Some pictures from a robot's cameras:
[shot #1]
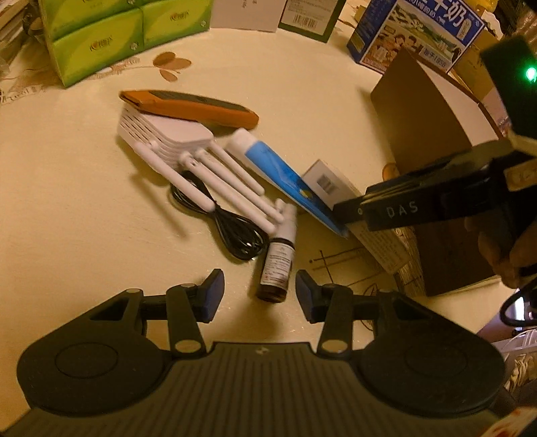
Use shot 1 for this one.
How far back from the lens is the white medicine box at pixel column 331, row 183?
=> 216 millimeters
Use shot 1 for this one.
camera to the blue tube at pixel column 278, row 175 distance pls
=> 222 millimeters
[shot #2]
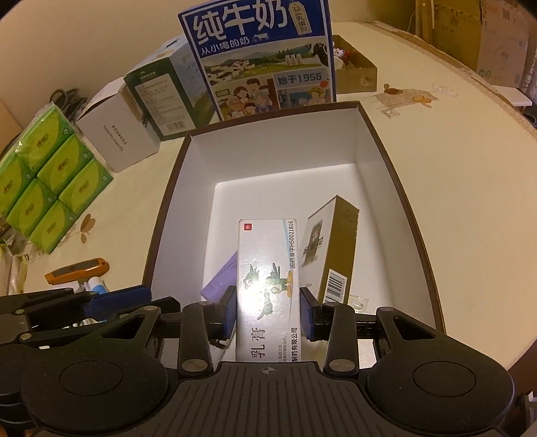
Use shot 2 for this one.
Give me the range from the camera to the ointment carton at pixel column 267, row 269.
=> 145 millimeters
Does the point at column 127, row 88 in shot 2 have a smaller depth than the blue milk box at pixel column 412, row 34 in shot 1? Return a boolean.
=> false
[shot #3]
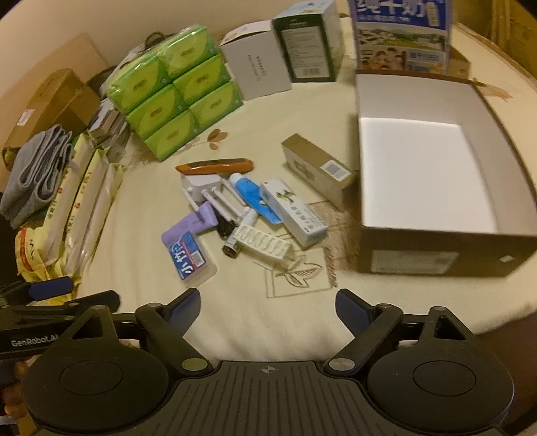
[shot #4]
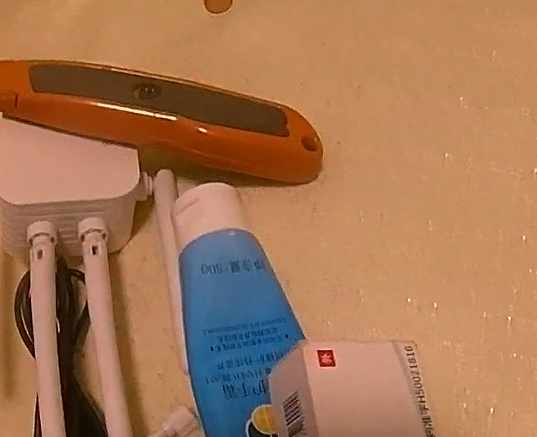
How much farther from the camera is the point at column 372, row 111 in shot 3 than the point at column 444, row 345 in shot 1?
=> 395 millimeters
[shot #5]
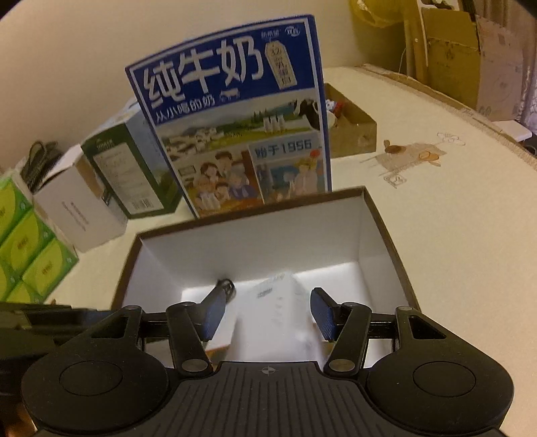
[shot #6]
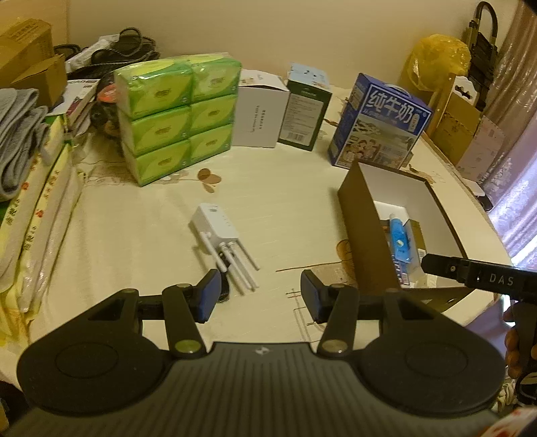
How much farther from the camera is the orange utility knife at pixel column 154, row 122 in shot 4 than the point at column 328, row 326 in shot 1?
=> 158 millimeters
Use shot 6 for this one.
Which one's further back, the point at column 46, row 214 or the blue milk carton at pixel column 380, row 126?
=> the blue milk carton at pixel column 380, row 126
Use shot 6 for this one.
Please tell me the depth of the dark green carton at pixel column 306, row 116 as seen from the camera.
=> 672 millimeters
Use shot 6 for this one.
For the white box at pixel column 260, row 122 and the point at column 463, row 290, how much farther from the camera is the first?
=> 293 millimeters
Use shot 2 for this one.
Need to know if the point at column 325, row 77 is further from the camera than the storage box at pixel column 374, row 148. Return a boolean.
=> true
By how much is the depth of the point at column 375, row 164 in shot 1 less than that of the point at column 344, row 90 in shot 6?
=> 994 millimeters
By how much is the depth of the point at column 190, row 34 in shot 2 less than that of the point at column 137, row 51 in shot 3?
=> 569 millimeters
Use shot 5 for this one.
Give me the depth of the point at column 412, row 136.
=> 485 millimeters
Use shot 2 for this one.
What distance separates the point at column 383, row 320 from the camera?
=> 81 millimeters
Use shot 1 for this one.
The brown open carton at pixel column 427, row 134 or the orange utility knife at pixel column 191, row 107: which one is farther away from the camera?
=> the brown open carton
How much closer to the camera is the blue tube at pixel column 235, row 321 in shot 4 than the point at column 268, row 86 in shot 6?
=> 383 millimeters
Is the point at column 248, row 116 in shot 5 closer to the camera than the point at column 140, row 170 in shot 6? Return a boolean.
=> true
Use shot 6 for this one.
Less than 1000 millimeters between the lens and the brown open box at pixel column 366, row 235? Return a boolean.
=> true
